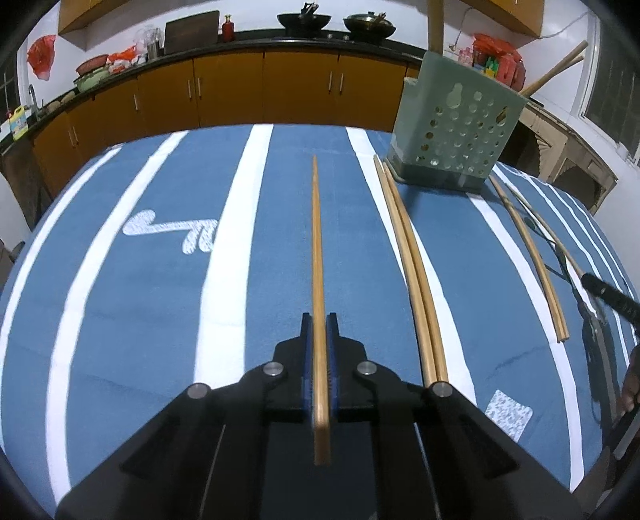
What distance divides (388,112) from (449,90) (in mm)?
1290

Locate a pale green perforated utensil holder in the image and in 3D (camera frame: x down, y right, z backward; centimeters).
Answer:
(456, 119), at (-13.7, 13.3, -18.2)

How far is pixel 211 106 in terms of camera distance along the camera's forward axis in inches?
42.27

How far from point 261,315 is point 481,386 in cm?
14.7

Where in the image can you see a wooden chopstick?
(317, 248)

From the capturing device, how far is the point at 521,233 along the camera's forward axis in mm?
220

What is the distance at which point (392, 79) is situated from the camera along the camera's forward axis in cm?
102.8

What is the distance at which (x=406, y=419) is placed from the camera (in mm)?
54

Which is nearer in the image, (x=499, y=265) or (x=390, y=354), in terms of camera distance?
(x=390, y=354)

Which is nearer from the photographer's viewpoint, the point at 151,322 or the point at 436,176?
the point at 151,322

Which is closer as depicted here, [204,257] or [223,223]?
[204,257]

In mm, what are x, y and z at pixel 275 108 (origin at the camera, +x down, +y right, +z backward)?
(-841, -242, -1149)

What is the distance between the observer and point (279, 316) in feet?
0.457

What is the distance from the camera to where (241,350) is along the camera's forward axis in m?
0.124

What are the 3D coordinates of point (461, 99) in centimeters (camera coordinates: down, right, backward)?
(-15.0, 13.1, -16.2)

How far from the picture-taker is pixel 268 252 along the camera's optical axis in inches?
6.63

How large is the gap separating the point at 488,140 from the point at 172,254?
32.4 centimetres

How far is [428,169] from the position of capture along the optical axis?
0.234 meters

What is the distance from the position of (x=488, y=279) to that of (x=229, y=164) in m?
0.277
